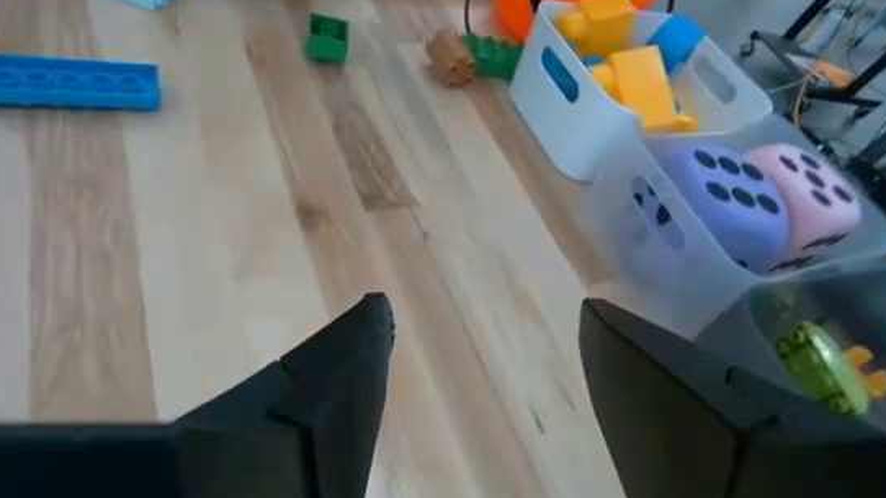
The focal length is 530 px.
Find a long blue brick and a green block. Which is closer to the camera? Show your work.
Long blue brick: at (23, 80), depth ≈ 31.0 cm
Green block: at (329, 28), depth ≈ 42.0 cm
Compare the depths: 31.0 < 42.0
Closer to the camera: long blue brick
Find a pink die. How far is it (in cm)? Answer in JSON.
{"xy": [823, 203], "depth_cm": 37.0}
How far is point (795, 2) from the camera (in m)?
3.954
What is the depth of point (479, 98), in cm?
46.5
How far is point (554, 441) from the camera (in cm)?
28.8
